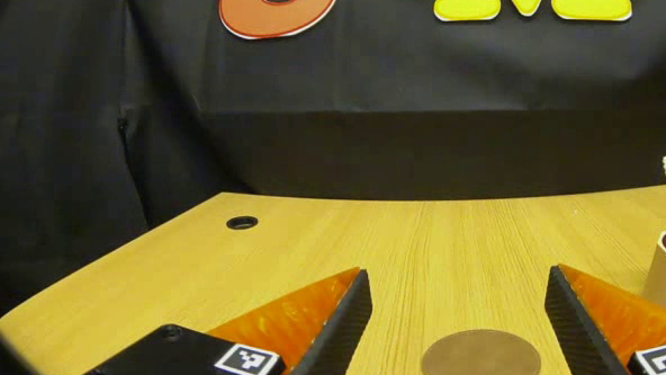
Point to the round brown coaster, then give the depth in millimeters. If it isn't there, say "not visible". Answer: (480, 365), 232 millimeters
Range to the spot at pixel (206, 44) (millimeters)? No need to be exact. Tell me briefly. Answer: I'd estimate 638 millimeters.
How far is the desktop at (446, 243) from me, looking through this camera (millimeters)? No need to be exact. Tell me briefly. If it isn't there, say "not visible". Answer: Depth: 448 millimeters.
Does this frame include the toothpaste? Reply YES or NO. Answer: NO
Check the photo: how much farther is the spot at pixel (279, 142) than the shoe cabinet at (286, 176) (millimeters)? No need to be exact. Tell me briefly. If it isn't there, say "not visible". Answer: not visible
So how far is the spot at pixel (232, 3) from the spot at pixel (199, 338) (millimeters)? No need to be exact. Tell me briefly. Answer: Roughly 686 millimeters.
